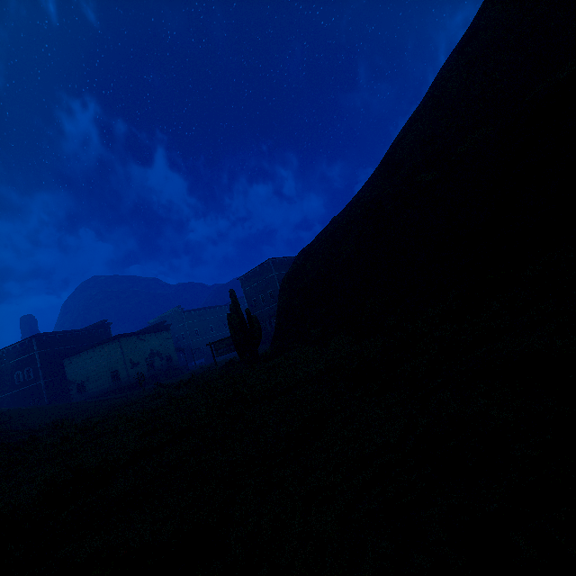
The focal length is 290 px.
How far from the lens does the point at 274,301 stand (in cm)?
4066

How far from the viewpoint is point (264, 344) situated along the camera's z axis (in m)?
41.8

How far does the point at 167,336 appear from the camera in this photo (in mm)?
46156

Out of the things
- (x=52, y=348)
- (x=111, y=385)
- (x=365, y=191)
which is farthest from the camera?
(x=52, y=348)

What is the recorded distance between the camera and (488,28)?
10781 mm

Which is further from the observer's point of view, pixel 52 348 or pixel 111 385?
pixel 52 348

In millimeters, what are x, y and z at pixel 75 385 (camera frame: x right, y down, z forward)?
(-28916, 13266, 39125)

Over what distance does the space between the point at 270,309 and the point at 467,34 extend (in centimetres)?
3389

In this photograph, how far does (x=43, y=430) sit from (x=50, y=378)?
85.4 ft

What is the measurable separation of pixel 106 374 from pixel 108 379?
2.12 ft

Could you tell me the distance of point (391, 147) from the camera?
1452 cm

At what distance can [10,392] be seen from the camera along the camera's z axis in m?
39.5

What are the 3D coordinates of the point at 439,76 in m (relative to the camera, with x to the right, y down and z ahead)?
(6.87, -9.61, 13.05)

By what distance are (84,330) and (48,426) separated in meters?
31.0

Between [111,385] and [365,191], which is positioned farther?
[111,385]

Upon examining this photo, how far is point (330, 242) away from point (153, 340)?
121 feet

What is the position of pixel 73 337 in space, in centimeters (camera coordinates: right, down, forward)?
(-3261, 759, 4375)

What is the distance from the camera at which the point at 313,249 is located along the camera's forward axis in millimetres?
16516

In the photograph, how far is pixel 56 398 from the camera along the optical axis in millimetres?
38781

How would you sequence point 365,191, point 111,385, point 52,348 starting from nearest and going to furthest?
point 365,191
point 111,385
point 52,348

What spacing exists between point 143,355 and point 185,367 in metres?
8.80

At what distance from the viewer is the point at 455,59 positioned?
39.9 ft
